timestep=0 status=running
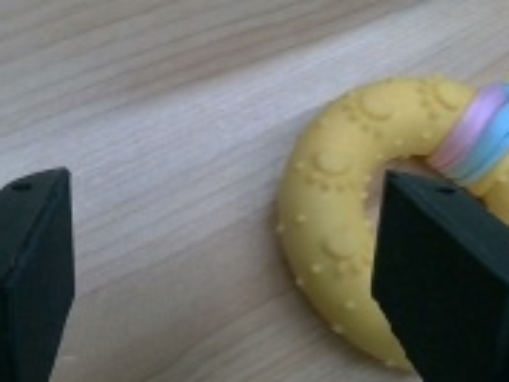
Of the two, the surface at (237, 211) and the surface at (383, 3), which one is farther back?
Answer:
The surface at (383, 3)
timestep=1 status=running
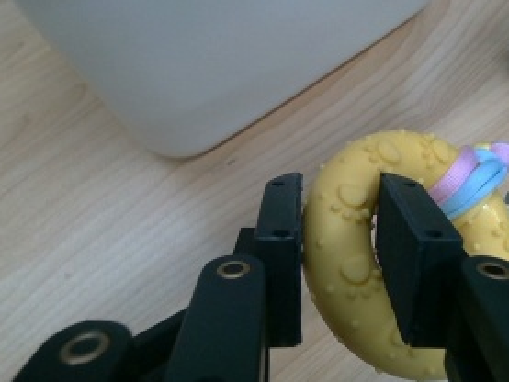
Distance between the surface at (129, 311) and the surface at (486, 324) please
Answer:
~21.3 cm
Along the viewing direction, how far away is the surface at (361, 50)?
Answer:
~27.0 cm
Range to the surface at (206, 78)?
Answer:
~19.5 cm
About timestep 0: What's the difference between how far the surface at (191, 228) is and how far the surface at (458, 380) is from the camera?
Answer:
~6.5 cm
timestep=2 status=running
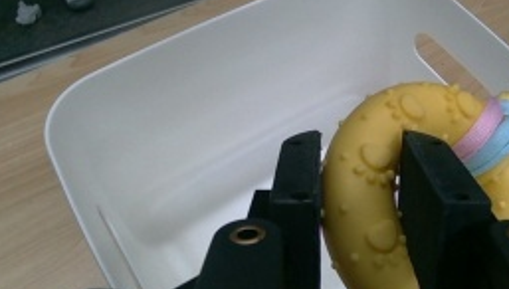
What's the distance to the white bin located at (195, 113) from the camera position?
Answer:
~31.2 cm
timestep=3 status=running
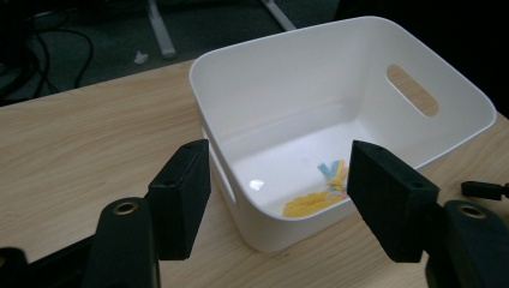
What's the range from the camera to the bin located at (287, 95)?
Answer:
~35.3 cm
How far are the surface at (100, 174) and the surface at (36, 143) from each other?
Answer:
~10.2 cm
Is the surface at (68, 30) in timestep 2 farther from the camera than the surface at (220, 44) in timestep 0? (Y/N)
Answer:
Y
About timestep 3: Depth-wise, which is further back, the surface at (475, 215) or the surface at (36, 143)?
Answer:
The surface at (36, 143)
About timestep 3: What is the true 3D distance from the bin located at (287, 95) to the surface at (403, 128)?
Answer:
~15.8 cm
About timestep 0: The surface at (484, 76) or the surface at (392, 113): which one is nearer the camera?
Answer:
The surface at (392, 113)
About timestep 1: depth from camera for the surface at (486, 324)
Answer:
~5.8 cm
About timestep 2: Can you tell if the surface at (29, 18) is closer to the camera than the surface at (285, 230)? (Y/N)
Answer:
N
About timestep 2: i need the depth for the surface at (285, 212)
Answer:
~7.8 cm
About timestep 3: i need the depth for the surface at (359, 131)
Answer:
~39.6 cm
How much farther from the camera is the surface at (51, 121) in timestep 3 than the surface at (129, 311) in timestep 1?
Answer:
12.2 cm
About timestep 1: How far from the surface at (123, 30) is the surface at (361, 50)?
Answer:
~17.7 cm
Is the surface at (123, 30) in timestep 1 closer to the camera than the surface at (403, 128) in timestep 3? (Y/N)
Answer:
Y
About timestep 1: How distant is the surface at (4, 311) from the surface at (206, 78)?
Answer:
~17.7 cm
